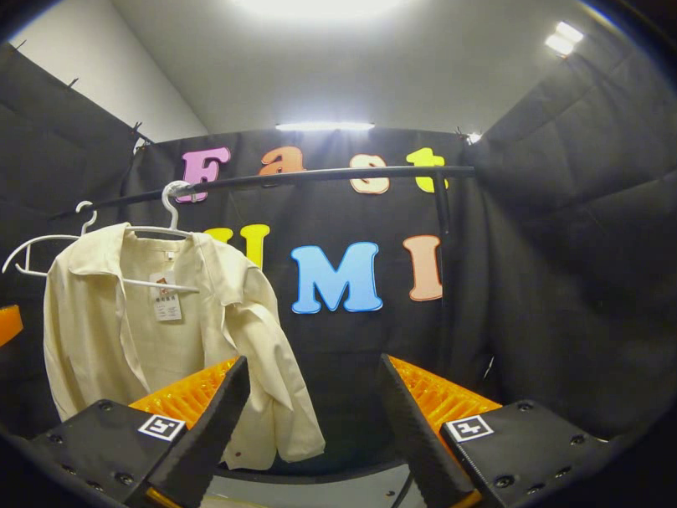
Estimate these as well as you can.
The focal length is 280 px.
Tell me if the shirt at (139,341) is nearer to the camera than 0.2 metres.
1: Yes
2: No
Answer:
2
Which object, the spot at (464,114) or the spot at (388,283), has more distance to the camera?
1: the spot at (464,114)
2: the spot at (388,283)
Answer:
1
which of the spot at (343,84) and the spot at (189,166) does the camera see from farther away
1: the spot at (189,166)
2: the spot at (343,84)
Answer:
2
